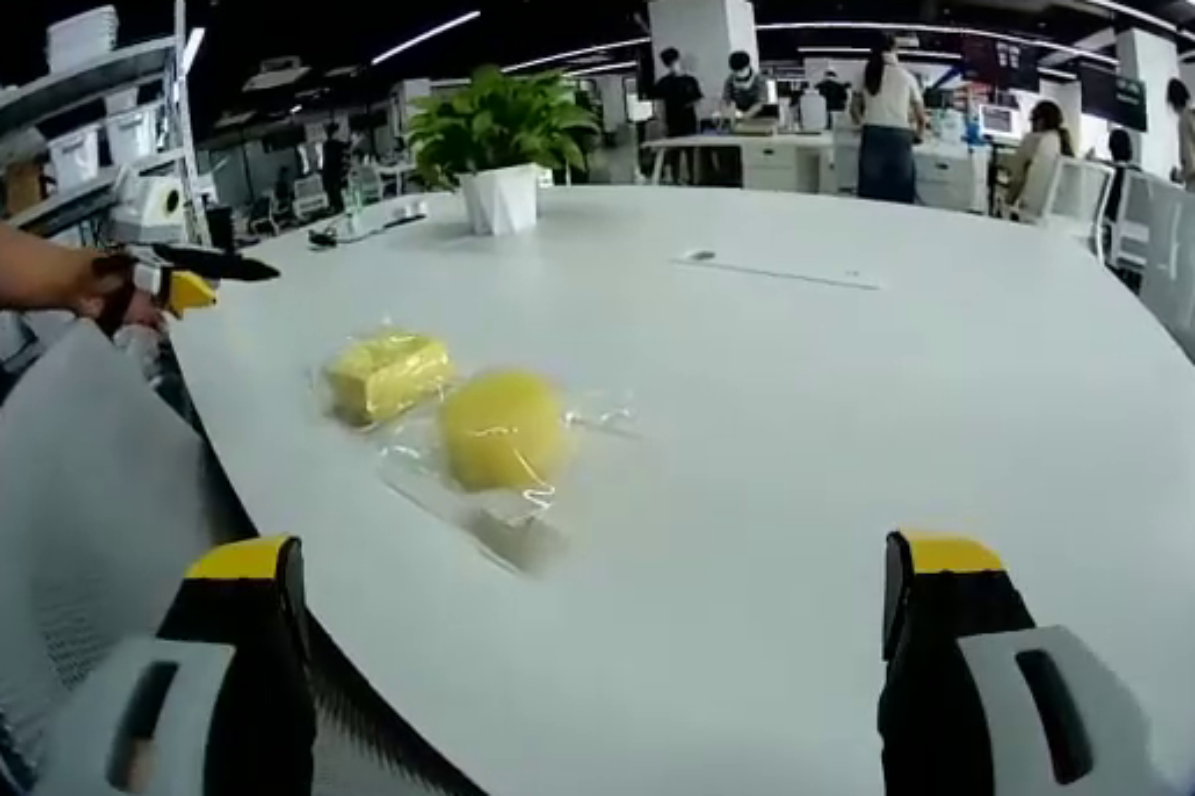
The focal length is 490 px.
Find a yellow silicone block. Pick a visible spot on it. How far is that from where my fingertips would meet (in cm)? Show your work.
Where the fingertips would meet: at (636, 528), depth ≈ 12.8 cm
Yellow silicone block: at (507, 439), depth ≈ 26.5 cm
Ahead = object depth - fingertip depth = 26.5 - 12.8 = 13.7 cm
Right of the fingertips ≈ -6.0 cm
Down from the fingertips ≈ 0.6 cm
Total distance = √(ahead² + right² + down²) = √(13.7² + (-6.0)² + 0.6²) = 15.0 cm
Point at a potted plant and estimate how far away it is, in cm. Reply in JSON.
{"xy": [481, 140], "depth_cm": 80.5}
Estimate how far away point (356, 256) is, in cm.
96.7
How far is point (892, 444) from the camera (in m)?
0.261
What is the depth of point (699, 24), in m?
4.616
